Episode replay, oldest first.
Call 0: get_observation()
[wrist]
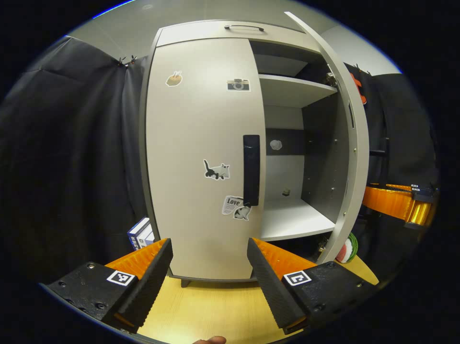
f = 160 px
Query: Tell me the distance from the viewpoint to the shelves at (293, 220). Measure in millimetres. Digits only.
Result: 439
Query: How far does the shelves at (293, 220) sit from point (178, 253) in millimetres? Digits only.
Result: 361
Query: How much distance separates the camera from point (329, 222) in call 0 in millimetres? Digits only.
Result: 394
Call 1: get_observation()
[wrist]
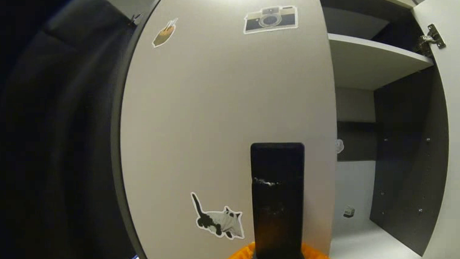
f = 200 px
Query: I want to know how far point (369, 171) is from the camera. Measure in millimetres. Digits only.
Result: 149
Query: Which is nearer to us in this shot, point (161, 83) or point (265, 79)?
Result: point (265, 79)
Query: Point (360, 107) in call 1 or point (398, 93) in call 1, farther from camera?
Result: point (360, 107) in call 1
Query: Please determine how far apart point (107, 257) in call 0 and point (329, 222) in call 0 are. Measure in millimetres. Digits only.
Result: 982
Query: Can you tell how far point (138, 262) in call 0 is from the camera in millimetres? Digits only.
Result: 80
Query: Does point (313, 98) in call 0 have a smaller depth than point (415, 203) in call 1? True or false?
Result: False.
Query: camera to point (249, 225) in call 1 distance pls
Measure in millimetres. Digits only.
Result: 133
